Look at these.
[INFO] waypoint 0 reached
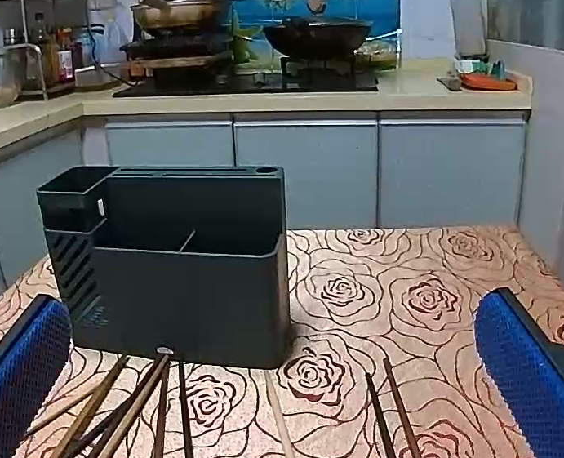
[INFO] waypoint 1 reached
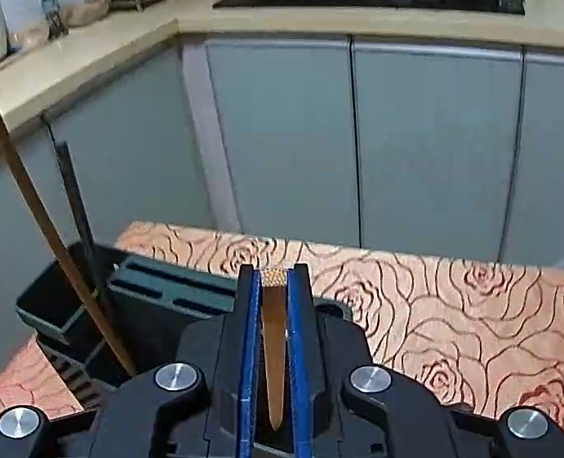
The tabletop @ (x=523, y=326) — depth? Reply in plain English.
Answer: About 43.7 cm.
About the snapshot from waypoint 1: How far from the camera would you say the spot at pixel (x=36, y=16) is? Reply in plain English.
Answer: The camera is 115.0 cm from the spot at pixel (x=36, y=16).
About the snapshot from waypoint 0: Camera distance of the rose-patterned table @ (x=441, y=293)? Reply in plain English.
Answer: It's roughly 53.7 cm from the lens.
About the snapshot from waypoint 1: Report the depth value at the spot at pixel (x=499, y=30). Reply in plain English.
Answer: Estimated at 85.5 cm.
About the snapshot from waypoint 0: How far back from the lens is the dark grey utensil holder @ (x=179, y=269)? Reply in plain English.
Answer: Roughly 40.6 cm from the viewpoint.
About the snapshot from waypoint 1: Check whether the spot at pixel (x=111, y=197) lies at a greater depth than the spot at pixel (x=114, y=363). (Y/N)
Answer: Y
